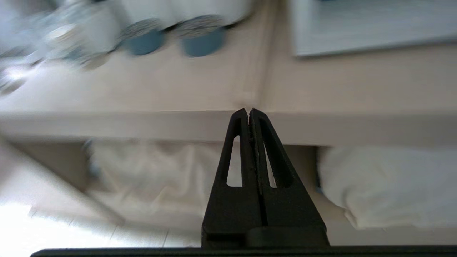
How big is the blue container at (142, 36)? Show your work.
Actual size ≈ 10.8 cm
Endpoints: (124, 44), (161, 30)
Size in pixels = √((161 - 124)² + (44 - 30)²) = 40 px
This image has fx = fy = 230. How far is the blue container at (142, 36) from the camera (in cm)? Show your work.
Distance from the camera = focal length × actual size / size in pixels = 230 × 10.8 / 40 = 62.1 cm
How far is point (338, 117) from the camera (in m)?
0.370
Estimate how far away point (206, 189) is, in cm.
79.8
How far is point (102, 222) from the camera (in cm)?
131.0
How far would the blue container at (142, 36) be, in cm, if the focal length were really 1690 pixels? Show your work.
Distance from the camera = focal length × actual size / size in pixels = 1690 × 10.8 / 40 = 456.3 cm
